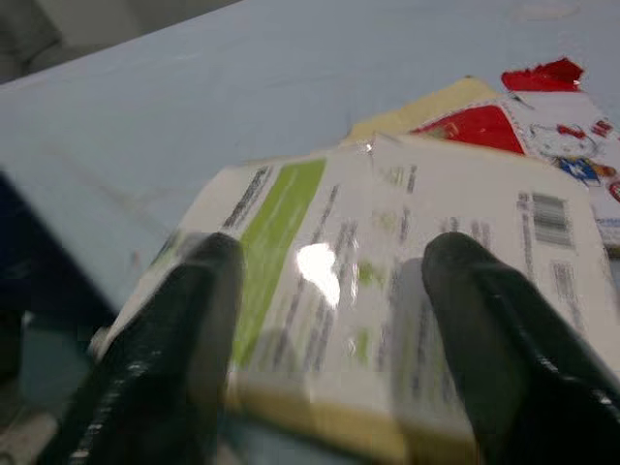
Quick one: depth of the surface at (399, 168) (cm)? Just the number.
14.4
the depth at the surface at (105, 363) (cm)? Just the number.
6.0
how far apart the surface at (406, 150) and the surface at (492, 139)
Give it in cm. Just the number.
4.2
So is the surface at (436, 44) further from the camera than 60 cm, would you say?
no
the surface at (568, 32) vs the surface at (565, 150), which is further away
surface at (568, 32)
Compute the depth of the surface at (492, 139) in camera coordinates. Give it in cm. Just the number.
16.4
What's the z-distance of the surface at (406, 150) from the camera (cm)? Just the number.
15.0
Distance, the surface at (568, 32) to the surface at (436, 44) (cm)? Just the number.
8.8
